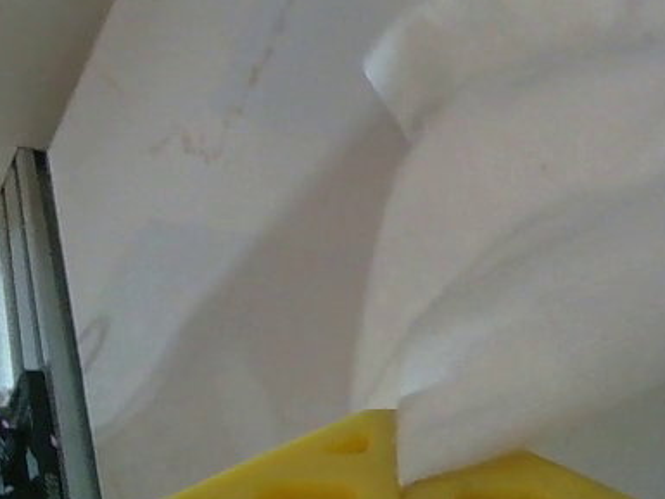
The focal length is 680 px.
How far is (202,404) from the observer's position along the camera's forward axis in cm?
26.7

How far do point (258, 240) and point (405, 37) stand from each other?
0.104 metres

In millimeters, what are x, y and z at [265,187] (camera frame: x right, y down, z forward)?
(-24, -23, 253)

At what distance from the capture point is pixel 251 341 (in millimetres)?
245

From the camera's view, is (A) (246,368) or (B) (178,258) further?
(B) (178,258)

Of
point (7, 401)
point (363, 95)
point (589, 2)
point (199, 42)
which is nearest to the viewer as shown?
point (589, 2)

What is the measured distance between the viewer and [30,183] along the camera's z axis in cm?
52.7

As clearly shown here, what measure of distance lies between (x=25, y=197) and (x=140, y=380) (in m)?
0.269

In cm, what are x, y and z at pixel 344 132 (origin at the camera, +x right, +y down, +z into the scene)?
(0.4, -3.8, 22.0)

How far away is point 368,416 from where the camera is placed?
0.292 ft

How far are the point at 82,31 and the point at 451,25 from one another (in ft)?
1.369

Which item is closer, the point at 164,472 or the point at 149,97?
the point at 164,472

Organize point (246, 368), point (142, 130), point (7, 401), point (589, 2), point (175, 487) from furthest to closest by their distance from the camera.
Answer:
point (7, 401) > point (142, 130) > point (175, 487) > point (246, 368) > point (589, 2)

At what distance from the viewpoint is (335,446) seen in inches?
3.22

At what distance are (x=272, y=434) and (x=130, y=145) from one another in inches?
8.01

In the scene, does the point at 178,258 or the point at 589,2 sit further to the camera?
the point at 178,258

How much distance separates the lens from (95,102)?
428mm

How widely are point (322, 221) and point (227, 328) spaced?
0.064m

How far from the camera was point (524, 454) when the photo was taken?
7.8cm

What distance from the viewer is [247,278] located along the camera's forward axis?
25.4 cm

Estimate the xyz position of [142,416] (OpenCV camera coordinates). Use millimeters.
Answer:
(-81, 72, 307)

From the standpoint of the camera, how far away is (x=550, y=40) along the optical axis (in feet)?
0.476
